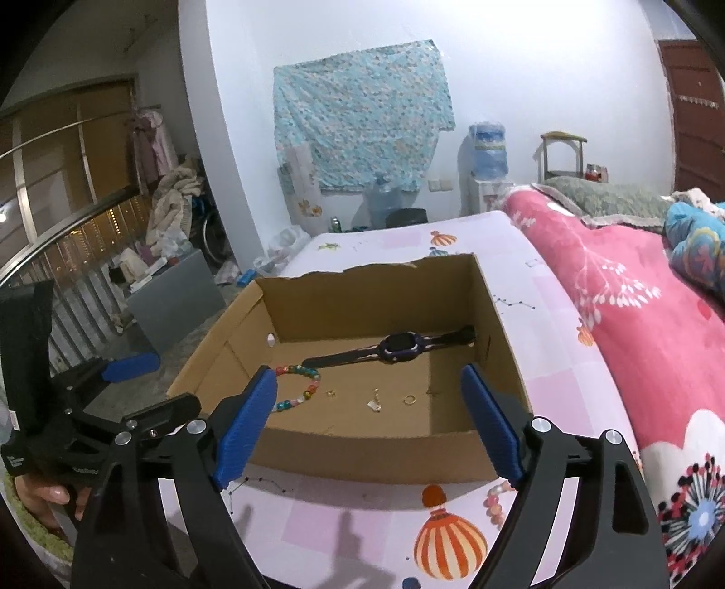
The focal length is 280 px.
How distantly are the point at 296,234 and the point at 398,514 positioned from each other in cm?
180.4

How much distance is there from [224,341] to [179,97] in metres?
2.479

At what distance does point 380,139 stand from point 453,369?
1.837m

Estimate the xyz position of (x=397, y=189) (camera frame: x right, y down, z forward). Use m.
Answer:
(0.187, -0.758, 1.828)

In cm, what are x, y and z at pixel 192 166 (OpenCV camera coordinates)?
(-131.0, -97.6, 159.1)

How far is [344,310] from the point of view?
367mm

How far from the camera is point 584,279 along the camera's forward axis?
0.342 metres

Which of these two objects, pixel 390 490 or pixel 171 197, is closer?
pixel 390 490

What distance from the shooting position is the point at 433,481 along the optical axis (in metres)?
0.197

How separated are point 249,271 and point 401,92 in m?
1.591

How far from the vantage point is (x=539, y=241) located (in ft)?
1.607

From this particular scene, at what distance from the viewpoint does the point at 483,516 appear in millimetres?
165

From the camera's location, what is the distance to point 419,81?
4.674ft

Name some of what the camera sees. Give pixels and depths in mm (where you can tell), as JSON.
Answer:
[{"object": "watch", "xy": [399, 348], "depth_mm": 337}, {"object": "gold ring", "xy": [409, 399]}, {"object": "pink floral blanket", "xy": [634, 317]}]

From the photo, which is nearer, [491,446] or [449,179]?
[491,446]

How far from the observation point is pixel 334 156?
1.820 metres

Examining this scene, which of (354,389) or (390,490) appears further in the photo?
(354,389)

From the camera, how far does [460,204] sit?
1.886m
